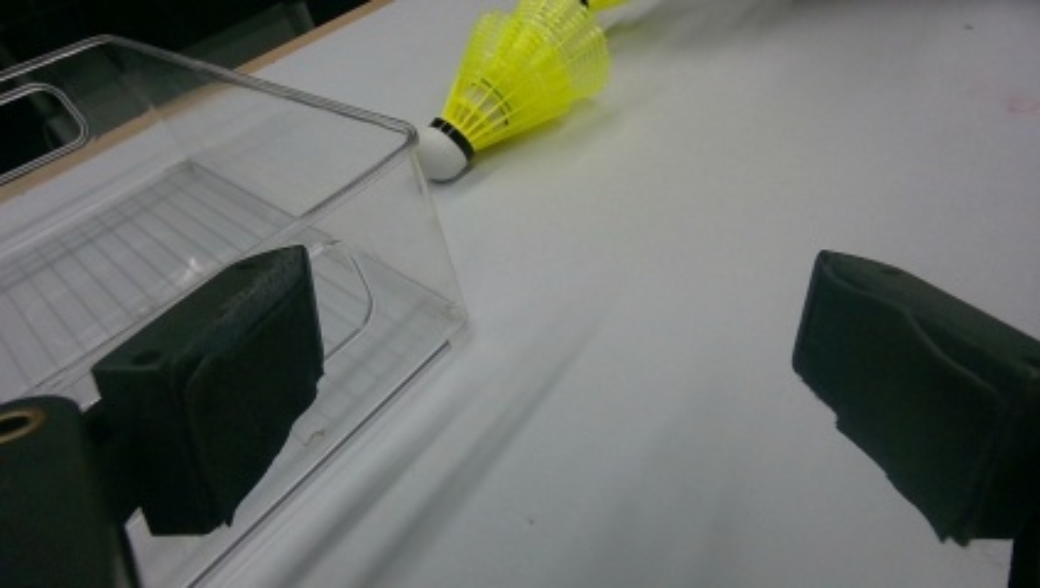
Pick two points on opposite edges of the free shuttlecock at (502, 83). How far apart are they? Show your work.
True span ≈ 5.8 cm
Endpoints: (473, 33), (529, 128)
Span in pixels = √((529 − 473)² + (128 − 33)²) = 110 px
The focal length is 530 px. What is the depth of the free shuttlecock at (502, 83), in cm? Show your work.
Distance = focal length × true span / span in pixels = 530 × 5.8 / 110 = 27.9 cm
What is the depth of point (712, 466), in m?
0.146
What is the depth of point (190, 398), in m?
0.064
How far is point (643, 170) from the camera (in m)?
0.251
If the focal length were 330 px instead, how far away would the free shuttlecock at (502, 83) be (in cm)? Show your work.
Distance = focal length × true span / span in pixels = 330 × 5.8 / 110 = 17.4 cm
